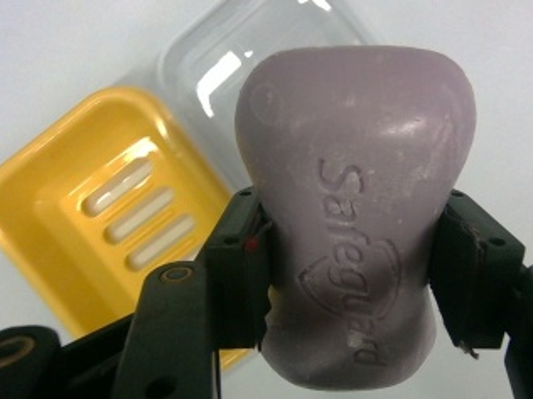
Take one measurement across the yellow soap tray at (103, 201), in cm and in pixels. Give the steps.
True span ~ 9.0 cm
Opposite edges: (24, 271), (188, 141)
Apparent span = sqrt((188 - 24)**2 + (271 - 141)**2) = 209 px
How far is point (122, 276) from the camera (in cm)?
18.3
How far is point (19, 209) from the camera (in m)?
0.164
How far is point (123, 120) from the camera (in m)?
0.165
